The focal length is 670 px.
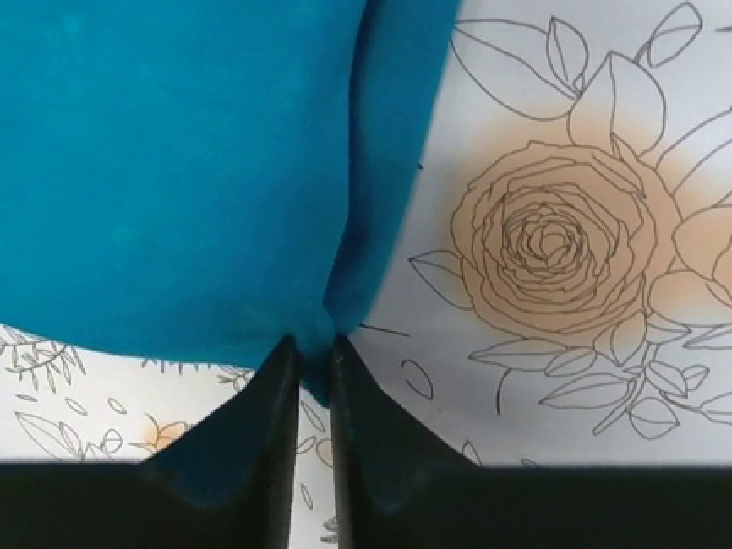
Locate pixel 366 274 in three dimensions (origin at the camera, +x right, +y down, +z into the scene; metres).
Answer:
(0.000, 0.000, 0.138)

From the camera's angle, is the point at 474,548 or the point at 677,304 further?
the point at 677,304

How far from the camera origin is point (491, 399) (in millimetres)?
146

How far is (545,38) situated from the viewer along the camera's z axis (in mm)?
113

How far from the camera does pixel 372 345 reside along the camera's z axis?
14.9 cm

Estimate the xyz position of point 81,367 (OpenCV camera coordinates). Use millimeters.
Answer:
(-80, 26, 181)

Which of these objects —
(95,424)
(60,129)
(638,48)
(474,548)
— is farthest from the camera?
(95,424)

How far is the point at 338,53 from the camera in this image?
0.372 ft

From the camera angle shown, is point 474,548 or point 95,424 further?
point 95,424

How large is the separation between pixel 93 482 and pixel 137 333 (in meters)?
0.13

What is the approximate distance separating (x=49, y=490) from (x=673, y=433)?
0.431ft

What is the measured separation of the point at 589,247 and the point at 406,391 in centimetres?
5.2

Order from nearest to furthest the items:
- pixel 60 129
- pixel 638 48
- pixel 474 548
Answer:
1. pixel 474 548
2. pixel 638 48
3. pixel 60 129

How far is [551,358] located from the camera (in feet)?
0.45

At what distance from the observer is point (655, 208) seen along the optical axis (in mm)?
119

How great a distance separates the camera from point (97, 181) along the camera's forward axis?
0.438ft

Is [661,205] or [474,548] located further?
[661,205]

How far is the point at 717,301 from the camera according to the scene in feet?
0.40

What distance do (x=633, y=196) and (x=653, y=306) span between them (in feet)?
0.07

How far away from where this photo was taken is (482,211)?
0.13m

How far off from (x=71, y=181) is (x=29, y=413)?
97mm

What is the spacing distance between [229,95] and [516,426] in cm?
9.1

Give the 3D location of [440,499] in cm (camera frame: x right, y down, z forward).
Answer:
(0.4, 1.3, 4.0)
